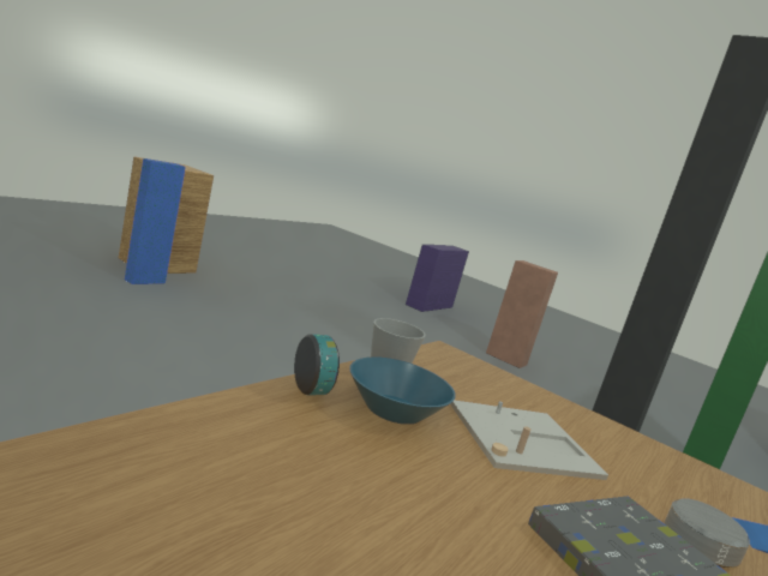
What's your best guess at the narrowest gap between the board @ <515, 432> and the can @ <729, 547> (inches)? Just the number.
3.4

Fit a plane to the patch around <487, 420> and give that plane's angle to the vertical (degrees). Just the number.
90

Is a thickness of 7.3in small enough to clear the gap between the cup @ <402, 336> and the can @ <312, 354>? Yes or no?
no

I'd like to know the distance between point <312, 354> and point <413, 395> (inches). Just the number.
7.2

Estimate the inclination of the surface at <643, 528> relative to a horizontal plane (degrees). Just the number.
0

